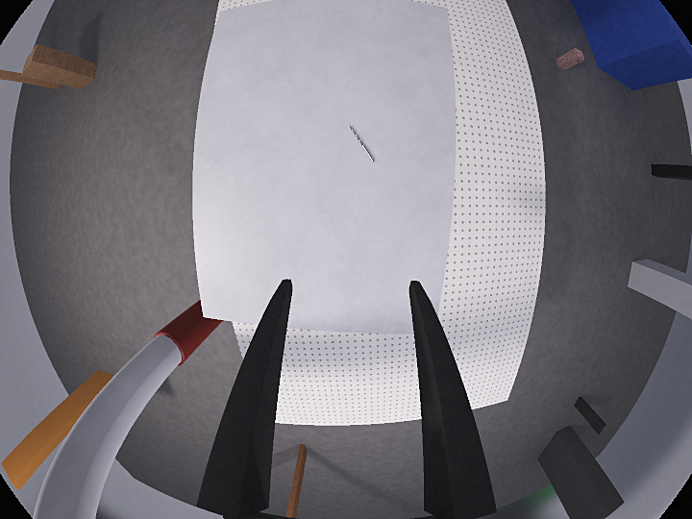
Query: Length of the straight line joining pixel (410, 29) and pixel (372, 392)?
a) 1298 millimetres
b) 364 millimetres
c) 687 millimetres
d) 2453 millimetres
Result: c)
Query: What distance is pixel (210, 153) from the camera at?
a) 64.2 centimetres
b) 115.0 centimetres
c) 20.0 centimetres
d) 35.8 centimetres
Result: d)
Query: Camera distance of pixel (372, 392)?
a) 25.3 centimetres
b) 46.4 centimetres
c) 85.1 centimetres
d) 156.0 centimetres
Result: b)
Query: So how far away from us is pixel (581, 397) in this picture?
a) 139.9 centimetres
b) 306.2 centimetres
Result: a)
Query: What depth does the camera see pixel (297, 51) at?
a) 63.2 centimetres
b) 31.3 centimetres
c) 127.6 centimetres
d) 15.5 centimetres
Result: b)
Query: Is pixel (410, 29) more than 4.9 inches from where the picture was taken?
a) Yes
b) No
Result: a)
